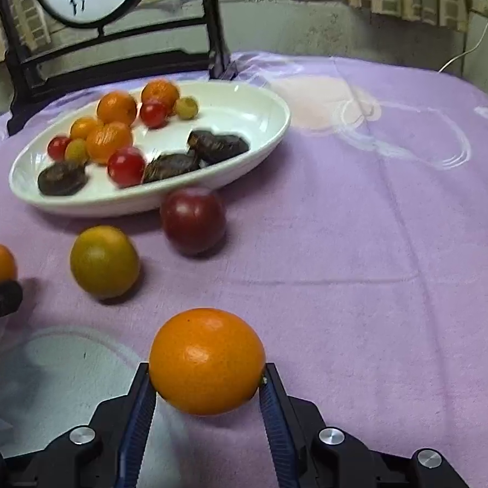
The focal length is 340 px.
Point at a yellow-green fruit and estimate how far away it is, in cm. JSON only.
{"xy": [186, 108], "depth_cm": 31.3}
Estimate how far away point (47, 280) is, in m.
0.20
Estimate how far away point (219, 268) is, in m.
0.19
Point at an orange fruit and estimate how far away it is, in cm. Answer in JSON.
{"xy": [204, 358], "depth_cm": 10.0}
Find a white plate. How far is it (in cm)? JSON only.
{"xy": [232, 108], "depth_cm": 31.7}
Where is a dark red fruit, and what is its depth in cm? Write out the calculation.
Position in the image: (192, 214)
Edges: (189, 187), (198, 253)
Span in the image = sqrt((198 - 189)**2 + (253 - 187)**2) = 67 px
Actual span ~ 3.8 cm
Distance from the camera = focal length * actual span / span in the image = 340 * 3.8 / 67 = 19.3 cm
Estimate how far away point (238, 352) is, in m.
0.10
